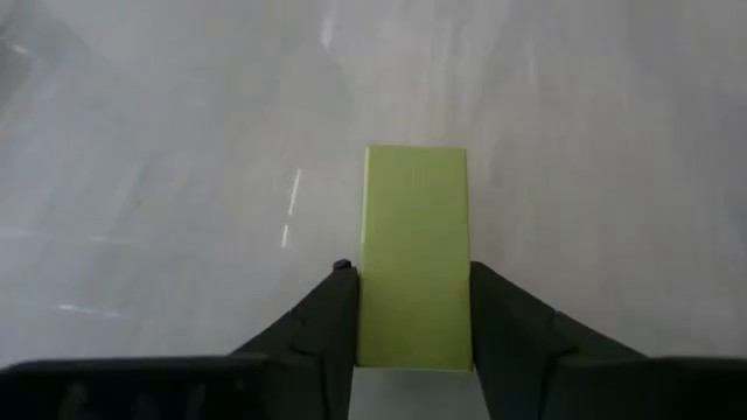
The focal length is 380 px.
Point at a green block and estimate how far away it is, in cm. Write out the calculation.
Pixel: (416, 330)
Edges: (415, 368), (420, 147)
Span in pixels = √((420 − 415)² + (368 − 147)²) = 221 px
Physical span ≈ 5.8 cm
Depth = focal length × physical span ÷ span in pixels = 380 × 5.8 ÷ 221 = 10.0 cm
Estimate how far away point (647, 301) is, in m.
0.112
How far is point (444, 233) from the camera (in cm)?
10.0
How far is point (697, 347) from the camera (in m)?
0.108
